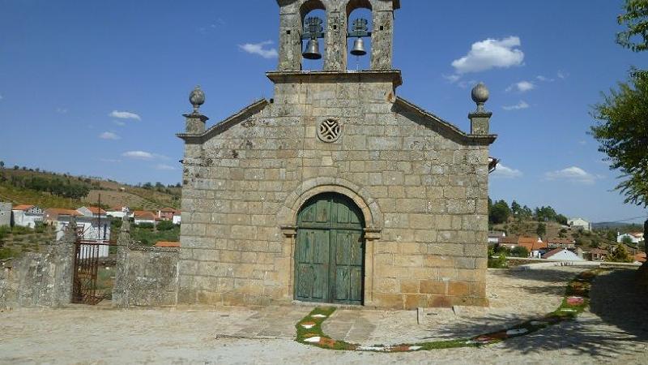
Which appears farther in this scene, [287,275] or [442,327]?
[287,275]

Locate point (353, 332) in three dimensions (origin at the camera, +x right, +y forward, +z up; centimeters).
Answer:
(53, 849, -271)

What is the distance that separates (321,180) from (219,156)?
2630mm

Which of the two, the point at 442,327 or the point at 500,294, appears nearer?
the point at 442,327

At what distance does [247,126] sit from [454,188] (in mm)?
5103

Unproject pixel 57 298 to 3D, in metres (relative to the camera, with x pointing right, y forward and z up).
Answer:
(-6.51, 11.50, -2.84)

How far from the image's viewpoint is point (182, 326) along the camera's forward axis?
941 centimetres

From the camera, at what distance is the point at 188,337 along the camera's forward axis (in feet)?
28.1

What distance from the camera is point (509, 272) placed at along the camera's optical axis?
711 inches

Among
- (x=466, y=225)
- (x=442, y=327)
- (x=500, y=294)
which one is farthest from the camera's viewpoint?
(x=500, y=294)

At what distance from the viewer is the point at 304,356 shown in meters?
7.20

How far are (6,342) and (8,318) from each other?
8.48ft

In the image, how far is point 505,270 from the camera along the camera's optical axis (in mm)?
19078

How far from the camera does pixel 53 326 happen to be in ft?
32.1

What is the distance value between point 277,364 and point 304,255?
4288mm

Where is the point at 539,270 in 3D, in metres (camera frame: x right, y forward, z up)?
(8.73, 19.06, -3.56)

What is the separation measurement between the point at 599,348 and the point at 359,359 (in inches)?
138

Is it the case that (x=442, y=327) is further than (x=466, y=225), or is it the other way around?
(x=466, y=225)

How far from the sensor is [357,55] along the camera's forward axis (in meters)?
11.4

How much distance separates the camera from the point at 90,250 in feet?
39.3

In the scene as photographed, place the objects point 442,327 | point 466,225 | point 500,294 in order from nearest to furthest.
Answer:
point 442,327, point 466,225, point 500,294

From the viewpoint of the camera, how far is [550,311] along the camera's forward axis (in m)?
9.66

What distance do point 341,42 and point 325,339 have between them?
265 inches
